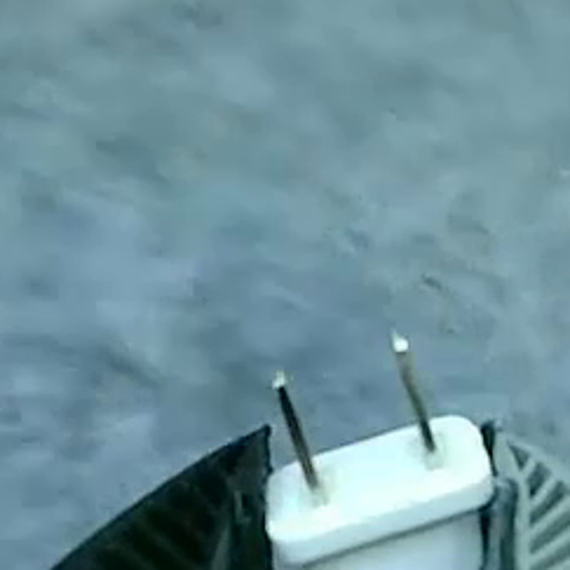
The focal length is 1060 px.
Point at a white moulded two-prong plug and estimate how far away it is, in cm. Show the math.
Location: (376, 517)
Edge pixels: (268, 535), (482, 544)
Size in the image = √((482 - 268)² + (544 - 535)²) = 214 px
Physical size ≈ 2.4 cm
Distance from the camera = focal length · physical size / size in the image = 1060 · 2.4 / 214 = 11.9 cm
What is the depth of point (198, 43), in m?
0.147
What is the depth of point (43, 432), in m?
0.161
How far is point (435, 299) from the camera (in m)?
0.144
